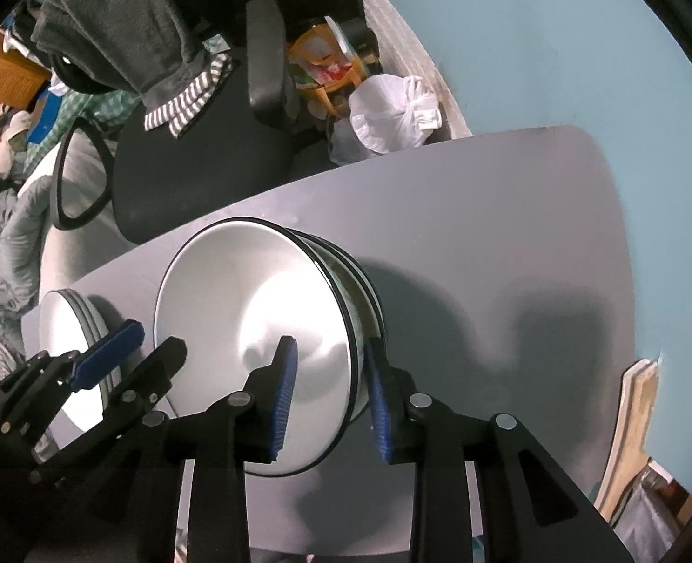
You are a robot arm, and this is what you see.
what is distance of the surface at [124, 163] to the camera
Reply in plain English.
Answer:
Roughly 47.9cm.
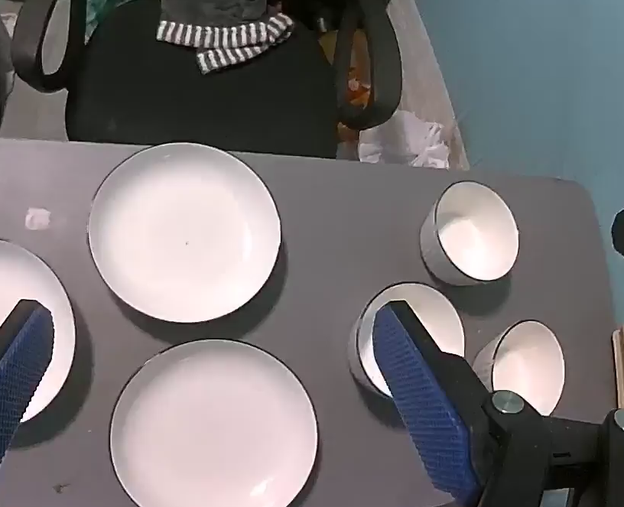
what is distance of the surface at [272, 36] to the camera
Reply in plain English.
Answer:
Roughly 78.3cm.
